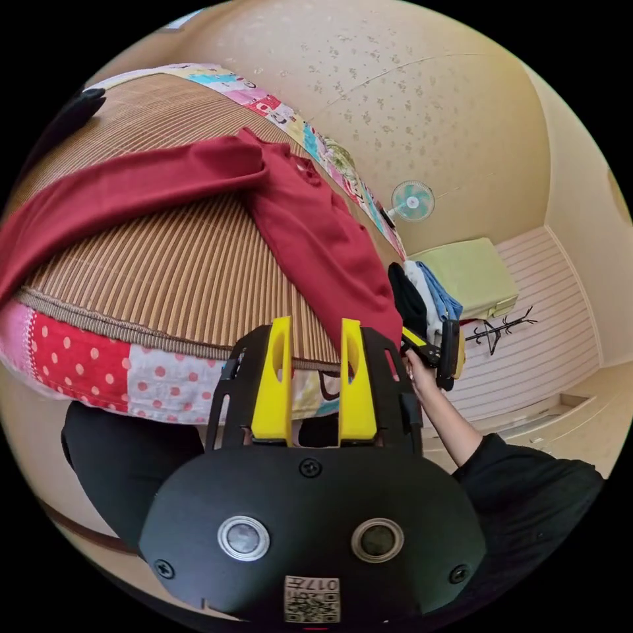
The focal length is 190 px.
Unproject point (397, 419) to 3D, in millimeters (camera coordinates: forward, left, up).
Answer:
(65, -32, -38)

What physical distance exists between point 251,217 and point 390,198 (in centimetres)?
176.0

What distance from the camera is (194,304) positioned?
0.472 feet

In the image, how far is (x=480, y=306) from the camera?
5.297 ft

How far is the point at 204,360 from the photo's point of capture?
5.51 inches

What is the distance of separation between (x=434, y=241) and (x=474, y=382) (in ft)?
6.049

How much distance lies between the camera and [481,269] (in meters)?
1.648

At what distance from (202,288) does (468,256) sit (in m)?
2.643

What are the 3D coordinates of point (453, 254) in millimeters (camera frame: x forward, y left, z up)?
(1867, -1686, 855)

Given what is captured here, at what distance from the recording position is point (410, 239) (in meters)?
1.915

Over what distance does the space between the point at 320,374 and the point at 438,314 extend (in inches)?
19.99

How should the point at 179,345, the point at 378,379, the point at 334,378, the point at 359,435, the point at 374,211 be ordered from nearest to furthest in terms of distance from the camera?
the point at 359,435
the point at 378,379
the point at 179,345
the point at 334,378
the point at 374,211

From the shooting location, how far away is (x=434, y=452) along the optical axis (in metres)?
1.205

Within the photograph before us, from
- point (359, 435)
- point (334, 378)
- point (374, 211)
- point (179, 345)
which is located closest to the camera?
point (359, 435)

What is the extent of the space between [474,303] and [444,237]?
87.9cm

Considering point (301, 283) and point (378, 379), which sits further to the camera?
point (301, 283)

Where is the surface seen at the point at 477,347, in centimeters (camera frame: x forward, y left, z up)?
(185.9, -202.5, -30.7)

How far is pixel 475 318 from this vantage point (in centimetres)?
181.4

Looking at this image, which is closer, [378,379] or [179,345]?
[378,379]

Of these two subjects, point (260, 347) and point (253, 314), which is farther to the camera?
point (253, 314)

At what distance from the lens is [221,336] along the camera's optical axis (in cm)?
15.5

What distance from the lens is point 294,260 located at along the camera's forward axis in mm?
234

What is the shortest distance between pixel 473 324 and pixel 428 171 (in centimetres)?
180.7
